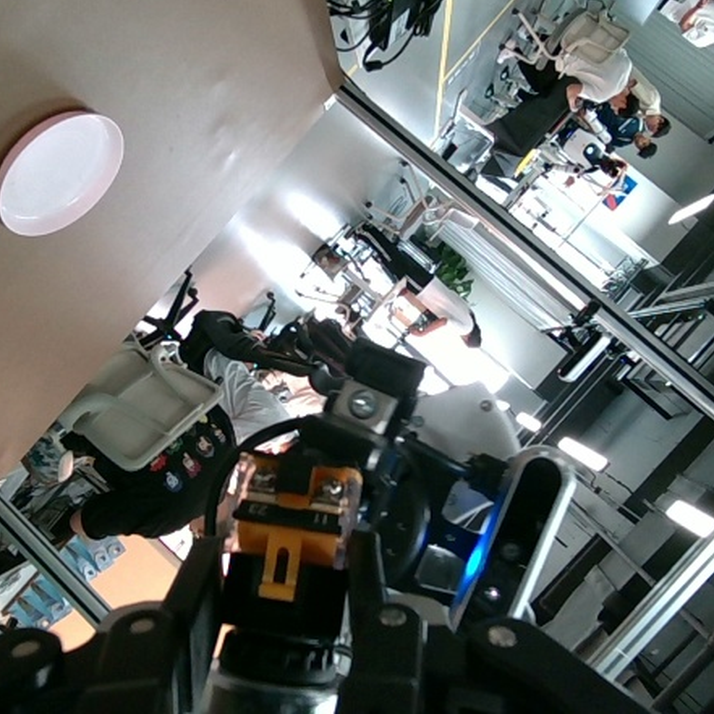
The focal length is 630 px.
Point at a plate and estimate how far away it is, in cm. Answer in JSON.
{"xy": [62, 167], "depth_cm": 78.3}
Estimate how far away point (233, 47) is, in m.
0.910
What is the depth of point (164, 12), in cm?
74.0
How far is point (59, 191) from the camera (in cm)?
81.1
